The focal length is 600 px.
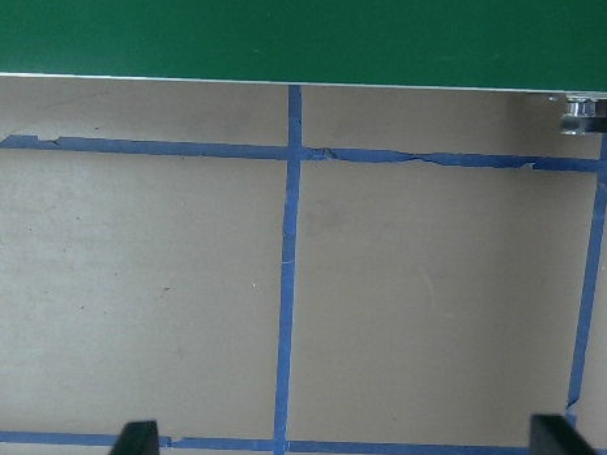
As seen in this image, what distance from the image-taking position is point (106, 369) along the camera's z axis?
482 millimetres

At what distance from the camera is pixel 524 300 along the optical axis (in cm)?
47.8

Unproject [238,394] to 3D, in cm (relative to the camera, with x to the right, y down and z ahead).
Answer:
(-5.2, 13.4, 48.9)

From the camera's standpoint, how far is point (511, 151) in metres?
0.453

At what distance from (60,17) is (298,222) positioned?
214 millimetres

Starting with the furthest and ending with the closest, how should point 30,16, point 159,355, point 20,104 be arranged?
point 159,355 > point 20,104 > point 30,16

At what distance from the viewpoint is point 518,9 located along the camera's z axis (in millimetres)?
365

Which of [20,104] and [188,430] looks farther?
[188,430]

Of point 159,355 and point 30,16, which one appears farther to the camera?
point 159,355

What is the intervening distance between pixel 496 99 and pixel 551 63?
0.075 m

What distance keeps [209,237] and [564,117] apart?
0.268 m

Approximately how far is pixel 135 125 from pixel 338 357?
239 mm

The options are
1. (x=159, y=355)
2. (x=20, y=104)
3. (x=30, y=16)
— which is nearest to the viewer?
(x=30, y=16)

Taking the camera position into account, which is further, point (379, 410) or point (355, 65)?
point (379, 410)

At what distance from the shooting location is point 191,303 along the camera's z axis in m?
0.472

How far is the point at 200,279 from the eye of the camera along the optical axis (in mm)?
469

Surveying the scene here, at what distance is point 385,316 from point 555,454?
0.347 metres

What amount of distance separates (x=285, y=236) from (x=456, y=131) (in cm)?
15.1

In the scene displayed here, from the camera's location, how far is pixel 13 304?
1.539ft

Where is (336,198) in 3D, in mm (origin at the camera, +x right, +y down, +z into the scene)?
(25, -22, 458)

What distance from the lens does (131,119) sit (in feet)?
1.449

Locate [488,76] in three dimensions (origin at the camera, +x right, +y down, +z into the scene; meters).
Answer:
(0.115, -0.094, 0.371)

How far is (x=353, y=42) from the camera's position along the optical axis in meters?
0.365
